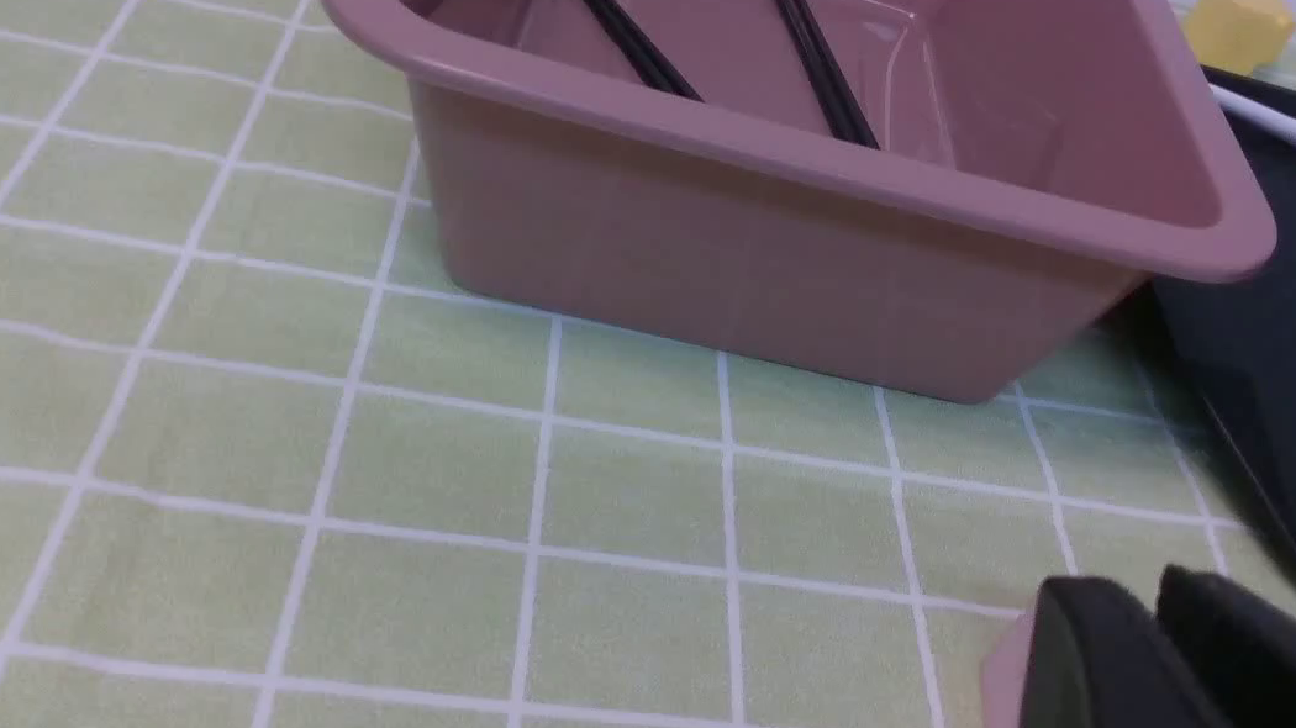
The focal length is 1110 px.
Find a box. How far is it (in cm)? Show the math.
Pixel: (773, 258)
Endpoints: (425, 162), (1247, 162)
Size in pixels = 1247 - 425 = 822 px
Actual size: about 21.2 cm
Depth = focal length * actual size / size in pixels = 1110 * 21.2 / 822 = 28.6 cm
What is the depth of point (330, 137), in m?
0.341
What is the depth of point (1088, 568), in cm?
30.5
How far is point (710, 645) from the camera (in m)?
0.255
